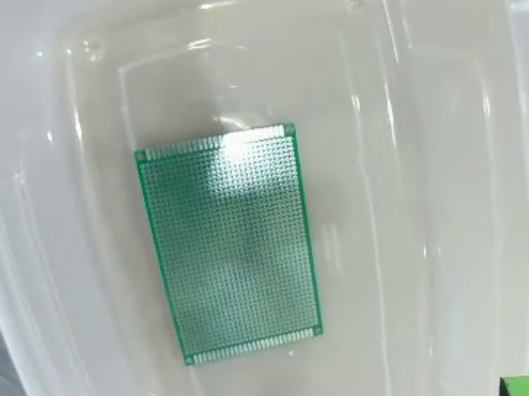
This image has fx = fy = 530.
> Would you mind estimating how wide the green PCB at (223,195) is (centimetres)? Reply in plain English.
8.1 cm or so.
> How far is the green PCB at (223,195) from me, looking through this camera (centimetres)? Reply in plain English.
It's 26.5 cm away.
> real length of the green PCB at (223,195) (centimetres)? Reply in plain English.
around 12.0 cm
